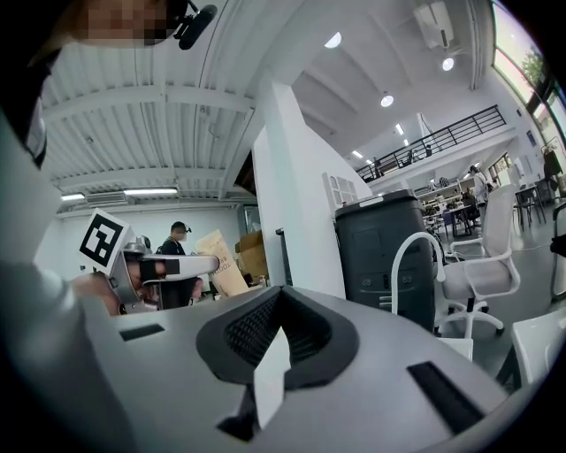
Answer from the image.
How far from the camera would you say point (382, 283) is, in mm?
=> 614 mm
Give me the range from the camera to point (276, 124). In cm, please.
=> 81.3 cm
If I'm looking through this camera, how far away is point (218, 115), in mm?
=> 1373 mm
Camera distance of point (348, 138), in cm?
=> 487.3 cm
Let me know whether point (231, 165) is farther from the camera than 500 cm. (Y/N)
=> N
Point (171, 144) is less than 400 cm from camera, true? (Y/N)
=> Y
